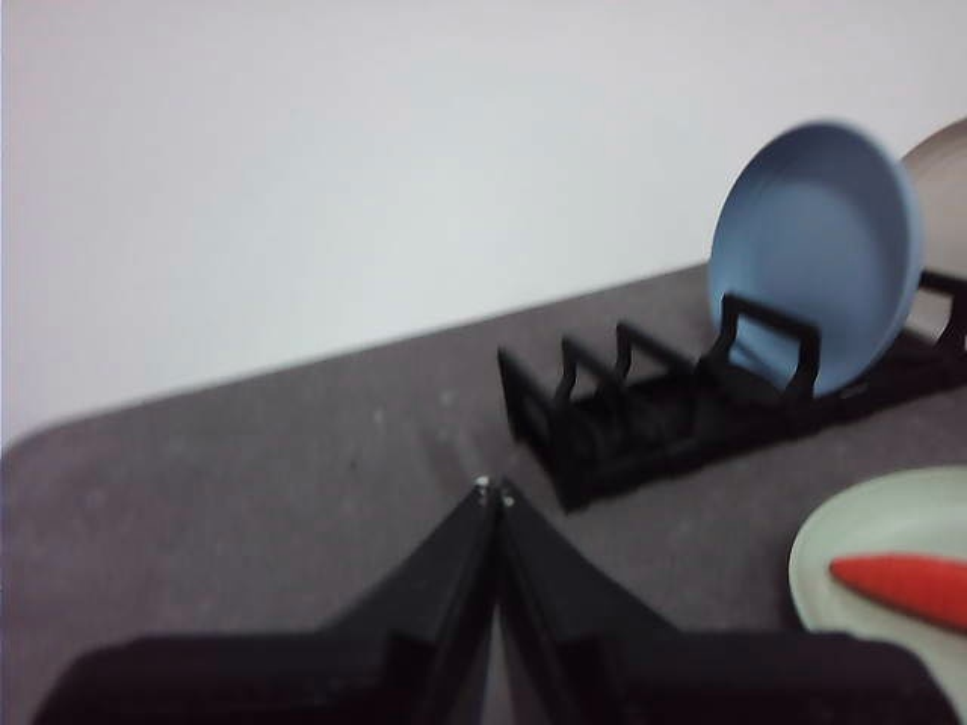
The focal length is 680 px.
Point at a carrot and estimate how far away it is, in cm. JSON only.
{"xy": [922, 585], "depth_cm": 31.7}
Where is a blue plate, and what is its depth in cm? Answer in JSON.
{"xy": [818, 230], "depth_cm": 51.8}
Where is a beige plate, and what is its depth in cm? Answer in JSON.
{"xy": [911, 509], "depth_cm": 38.0}
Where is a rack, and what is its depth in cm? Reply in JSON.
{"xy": [606, 441], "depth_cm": 46.9}
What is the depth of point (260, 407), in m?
0.691
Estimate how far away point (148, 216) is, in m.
0.703
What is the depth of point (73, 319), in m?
0.716
